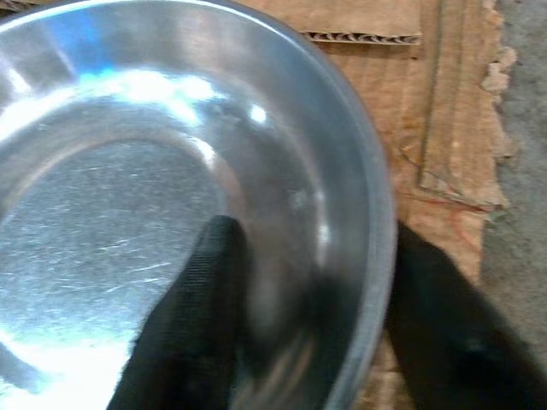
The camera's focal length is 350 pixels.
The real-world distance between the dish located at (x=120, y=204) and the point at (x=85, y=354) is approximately 48 mm.
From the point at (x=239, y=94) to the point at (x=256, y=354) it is 89 mm.
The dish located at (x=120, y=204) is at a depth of 122 mm.
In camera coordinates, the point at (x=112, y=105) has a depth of 141 mm.
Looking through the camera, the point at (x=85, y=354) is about 100 mm away.
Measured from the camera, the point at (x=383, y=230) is 72 mm away.
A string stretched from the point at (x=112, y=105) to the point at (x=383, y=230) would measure 120 mm.
